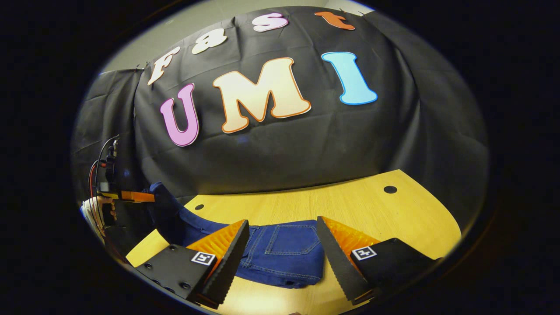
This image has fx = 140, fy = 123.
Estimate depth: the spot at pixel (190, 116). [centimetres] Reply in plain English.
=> The distance from the camera to the spot at pixel (190, 116) comes out to 50.4cm.
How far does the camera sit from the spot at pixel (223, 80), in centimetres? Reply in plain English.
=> The distance from the camera to the spot at pixel (223, 80) is 47.1cm.
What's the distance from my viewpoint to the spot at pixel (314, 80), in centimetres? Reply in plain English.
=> Relative to the camera, the spot at pixel (314, 80) sits at a depth of 44.0cm.
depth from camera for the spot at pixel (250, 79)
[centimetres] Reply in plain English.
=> The spot at pixel (250, 79) has a depth from the camera of 46.4cm.
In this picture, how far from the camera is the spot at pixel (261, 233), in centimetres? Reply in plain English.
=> Relative to the camera, the spot at pixel (261, 233) sits at a depth of 33.8cm.
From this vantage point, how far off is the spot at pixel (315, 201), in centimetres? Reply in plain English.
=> Looking through the camera, the spot at pixel (315, 201) is about 47.5cm away.
